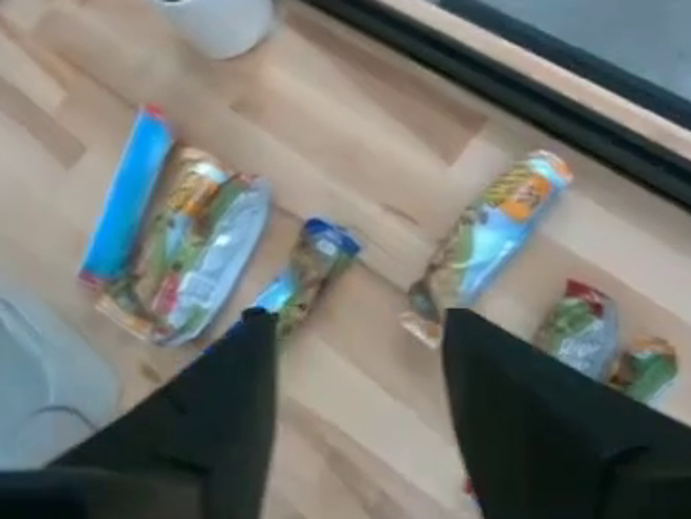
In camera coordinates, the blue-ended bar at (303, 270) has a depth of 15 in.
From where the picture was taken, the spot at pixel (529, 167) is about 14 in away.
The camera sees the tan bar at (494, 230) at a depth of 14 in.
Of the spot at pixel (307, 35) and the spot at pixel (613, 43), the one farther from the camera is the spot at pixel (613, 43).
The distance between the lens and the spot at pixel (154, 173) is 17 in.
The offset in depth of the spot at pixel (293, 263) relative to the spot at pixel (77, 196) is -3 in.
